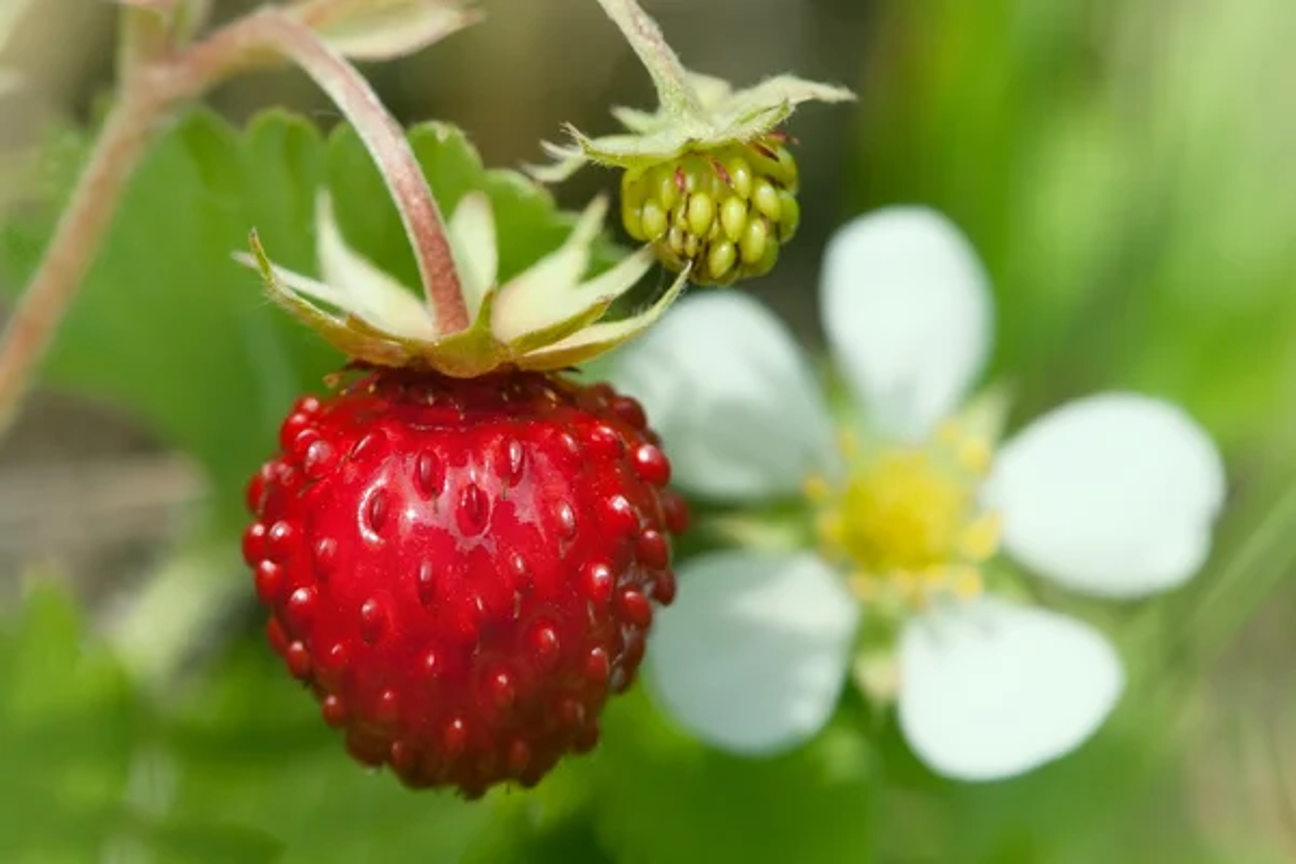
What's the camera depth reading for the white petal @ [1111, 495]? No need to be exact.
84 mm
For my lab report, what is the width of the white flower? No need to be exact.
18 mm
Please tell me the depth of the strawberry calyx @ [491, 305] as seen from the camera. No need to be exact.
63 mm
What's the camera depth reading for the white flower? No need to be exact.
86 mm
